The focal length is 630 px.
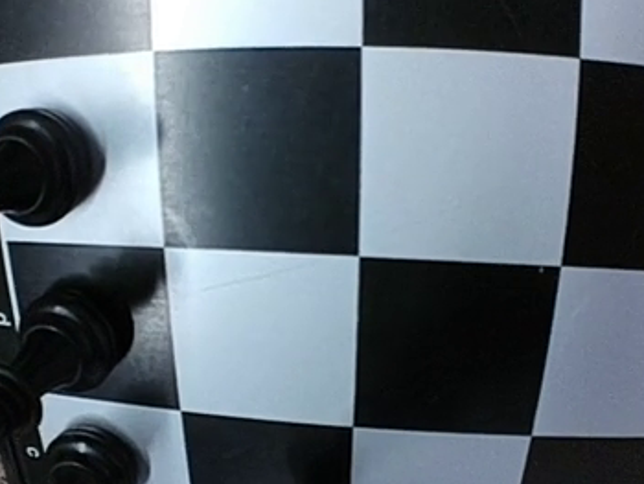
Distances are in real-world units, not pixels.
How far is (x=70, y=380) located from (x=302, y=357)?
39mm

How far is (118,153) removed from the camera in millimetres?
96

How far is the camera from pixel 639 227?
0.089m

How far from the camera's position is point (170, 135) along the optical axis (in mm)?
94

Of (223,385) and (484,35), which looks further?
(223,385)

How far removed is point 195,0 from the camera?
0.088 m

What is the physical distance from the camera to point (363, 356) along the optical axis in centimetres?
10.2

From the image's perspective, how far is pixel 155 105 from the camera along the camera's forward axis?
0.093m

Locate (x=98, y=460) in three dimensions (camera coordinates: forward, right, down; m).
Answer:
(0.109, -0.042, 0.041)

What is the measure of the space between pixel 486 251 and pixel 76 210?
6.7 cm

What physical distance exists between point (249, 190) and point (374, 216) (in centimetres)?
1.9

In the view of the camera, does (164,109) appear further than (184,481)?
No

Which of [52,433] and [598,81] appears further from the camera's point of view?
[52,433]

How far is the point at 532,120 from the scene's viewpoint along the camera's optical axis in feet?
0.286

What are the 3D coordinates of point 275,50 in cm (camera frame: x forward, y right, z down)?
(8.9, -0.7, -2.8)

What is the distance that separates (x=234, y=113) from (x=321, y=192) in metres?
0.018

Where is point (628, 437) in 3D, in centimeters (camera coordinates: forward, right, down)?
(10.1, 5.5, 3.4)

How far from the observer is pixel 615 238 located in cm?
9.1

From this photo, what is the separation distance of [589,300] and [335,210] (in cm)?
4.3

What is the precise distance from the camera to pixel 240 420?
10.9cm
